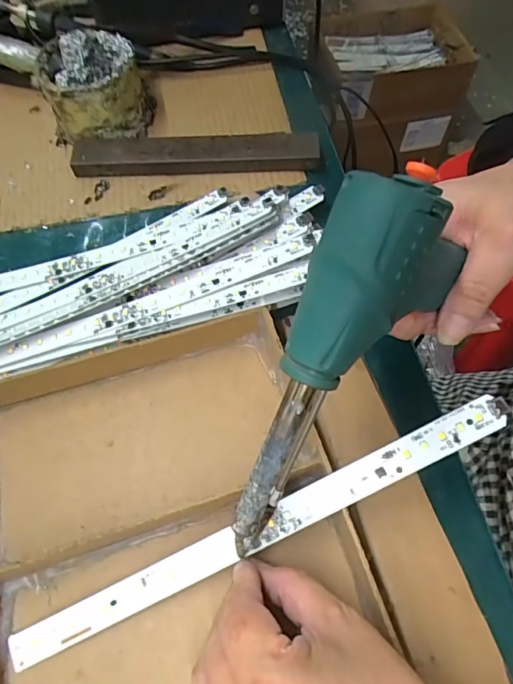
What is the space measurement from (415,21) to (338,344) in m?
1.311

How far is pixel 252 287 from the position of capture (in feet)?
0.973

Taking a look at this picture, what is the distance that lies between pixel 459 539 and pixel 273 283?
0.187 meters

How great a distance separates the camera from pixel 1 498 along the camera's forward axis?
0.929 ft

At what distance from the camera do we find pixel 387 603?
24.8 centimetres

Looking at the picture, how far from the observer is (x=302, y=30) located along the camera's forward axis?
1.674 meters

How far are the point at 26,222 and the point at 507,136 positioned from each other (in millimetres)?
715

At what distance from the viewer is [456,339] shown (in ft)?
0.764

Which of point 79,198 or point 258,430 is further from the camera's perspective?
point 79,198

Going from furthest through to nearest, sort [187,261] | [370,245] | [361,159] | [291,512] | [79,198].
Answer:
1. [361,159]
2. [79,198]
3. [187,261]
4. [291,512]
5. [370,245]

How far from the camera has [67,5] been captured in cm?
43.6

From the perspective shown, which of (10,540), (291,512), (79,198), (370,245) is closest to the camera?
(370,245)

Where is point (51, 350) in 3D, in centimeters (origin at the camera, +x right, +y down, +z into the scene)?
(-13.6, 0.5, 30.6)

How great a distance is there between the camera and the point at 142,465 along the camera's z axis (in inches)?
11.38

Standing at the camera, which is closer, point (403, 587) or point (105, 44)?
point (403, 587)

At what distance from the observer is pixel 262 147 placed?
391 millimetres

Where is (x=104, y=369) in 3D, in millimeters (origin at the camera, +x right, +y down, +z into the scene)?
(-104, 19, 317)

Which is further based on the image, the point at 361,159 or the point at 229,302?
the point at 361,159

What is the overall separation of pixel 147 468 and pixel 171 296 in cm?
11.1

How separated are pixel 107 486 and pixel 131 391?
0.206 ft

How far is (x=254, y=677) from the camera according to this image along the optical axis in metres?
0.164

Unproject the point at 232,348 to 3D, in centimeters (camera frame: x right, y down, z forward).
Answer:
(-1.7, 0.5, 32.2)

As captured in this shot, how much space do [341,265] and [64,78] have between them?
0.352 meters
